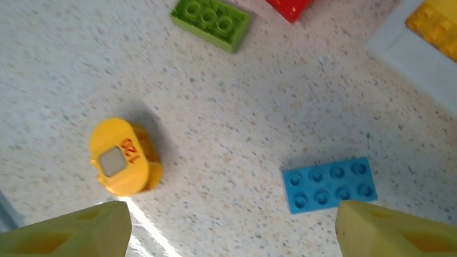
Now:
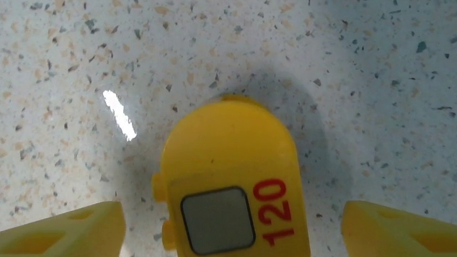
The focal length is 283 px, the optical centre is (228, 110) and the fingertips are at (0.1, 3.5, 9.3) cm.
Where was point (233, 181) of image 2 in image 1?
[113, 143]
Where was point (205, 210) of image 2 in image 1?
[107, 159]
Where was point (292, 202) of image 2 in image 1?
[135, 145]
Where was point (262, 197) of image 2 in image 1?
[124, 147]
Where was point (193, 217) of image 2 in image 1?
[104, 163]
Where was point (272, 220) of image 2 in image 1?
[130, 154]
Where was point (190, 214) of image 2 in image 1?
[103, 163]
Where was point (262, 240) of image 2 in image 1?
[129, 163]
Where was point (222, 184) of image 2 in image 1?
[110, 146]
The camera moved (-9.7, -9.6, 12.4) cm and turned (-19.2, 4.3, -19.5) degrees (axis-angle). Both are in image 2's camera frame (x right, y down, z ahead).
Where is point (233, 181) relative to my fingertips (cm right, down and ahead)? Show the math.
Same point in image 1: (113, 143)
Lens distortion: small
With the camera's turn undone = (113, 143) rotated by (19.2, -4.3, 19.5) degrees = (94, 0)
Parallax in y = 0 - 181 = -181 px
Pixels from centre = 0 - 110 = -110 px
Depth = (focal length * move down - pixels from centre * move ahead) / parallax = (283 * (-9.6) - (-110) * 12.4) / (-181) = (-2716.8 - (-1364)) / (-181) = -1352.8 / (-181) = 7.5 cm
Right of the camera = (x - centre x) * depth / focal length = (233 - 228) * 7.5 / 283 = 0.1 cm
Down from the camera = (y - centre y) * depth / focal length = (181 - 110) * 7.5 / 283 = 1.9 cm
Offset = (right, down, depth) - fingertips = (0.1, 1.9, 7.5) - (0.1, 3.5, 9.3) = (0.0, -1.6, -1.8) cm
Between the fingers? no
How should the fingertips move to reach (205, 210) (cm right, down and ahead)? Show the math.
Same point in image 1: (107, 159)
Lens distortion: small
With the camera's turn undone = (107, 159) rotated by (19.2, -4.3, 19.5) degrees = (85, 15)
Parallax in y = 15 - 210 = -195 px
Pixels from centre = 15 - 110 = -95 px
Depth = (focal length * move down - pixels from centre * move ahead) / parallax = (283 * (-9.6) - (-95) * 12.4) / (-195) = (-2716.8 - (-1178)) / (-195) = -1538.8 / (-195) = 7.9 cm
Right of the camera = (x - centre x) * depth / focal length = (205 - 228) * 7.9 / 283 = -0.6 cm
Down from the camera = (y - centre y) * depth / focal length = (210 - 110) * 7.9 / 283 = 2.8 cm
Offset = (right, down, depth) - fingertips = (-0.6, 2.8, 7.9) - (0.1, 3.5, 9.3) = (-0.7, -0.7, -1.4) cm
Between the fingers? maybe
